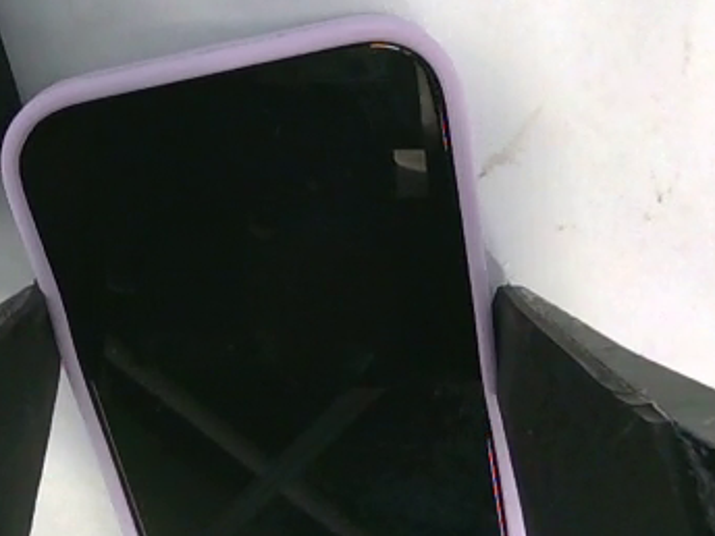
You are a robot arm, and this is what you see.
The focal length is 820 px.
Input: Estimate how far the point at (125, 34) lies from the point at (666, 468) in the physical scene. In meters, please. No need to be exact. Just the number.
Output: 0.11
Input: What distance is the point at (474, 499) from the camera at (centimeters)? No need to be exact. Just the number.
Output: 16
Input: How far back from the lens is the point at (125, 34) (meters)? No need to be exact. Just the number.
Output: 0.14
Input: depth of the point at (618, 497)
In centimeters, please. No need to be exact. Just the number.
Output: 10
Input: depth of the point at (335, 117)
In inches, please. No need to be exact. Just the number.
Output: 5
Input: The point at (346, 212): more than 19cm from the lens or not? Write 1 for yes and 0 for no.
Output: 0
